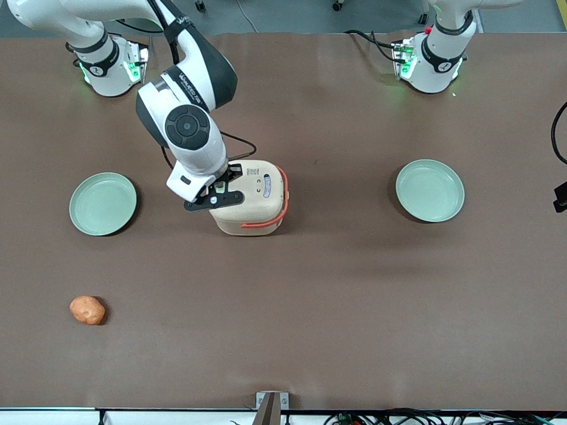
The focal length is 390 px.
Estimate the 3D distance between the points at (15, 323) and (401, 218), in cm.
110.3
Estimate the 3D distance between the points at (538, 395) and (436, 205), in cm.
53.0
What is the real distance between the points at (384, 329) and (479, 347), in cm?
24.5
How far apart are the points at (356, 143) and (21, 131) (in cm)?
107.6
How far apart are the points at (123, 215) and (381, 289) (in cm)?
76.2
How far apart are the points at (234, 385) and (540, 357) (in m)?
0.779
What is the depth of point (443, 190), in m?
1.145
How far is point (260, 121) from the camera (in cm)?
124.5
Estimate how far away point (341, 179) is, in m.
1.175
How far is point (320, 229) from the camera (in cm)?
112.1
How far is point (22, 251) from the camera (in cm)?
111.8
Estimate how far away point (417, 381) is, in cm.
97.2
